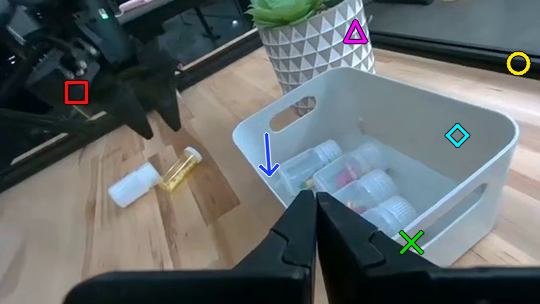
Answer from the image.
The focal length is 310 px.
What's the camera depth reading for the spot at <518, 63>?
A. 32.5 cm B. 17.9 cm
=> A. 32.5 cm
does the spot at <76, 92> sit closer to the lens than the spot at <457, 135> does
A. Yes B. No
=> B. No
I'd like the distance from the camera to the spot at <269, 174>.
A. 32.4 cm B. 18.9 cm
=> A. 32.4 cm
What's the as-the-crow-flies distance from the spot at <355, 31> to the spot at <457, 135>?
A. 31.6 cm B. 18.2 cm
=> B. 18.2 cm
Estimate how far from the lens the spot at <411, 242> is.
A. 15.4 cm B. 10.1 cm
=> A. 15.4 cm
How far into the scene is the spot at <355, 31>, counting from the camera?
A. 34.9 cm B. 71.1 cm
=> A. 34.9 cm
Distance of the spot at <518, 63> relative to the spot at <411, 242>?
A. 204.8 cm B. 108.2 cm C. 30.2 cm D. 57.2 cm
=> C. 30.2 cm
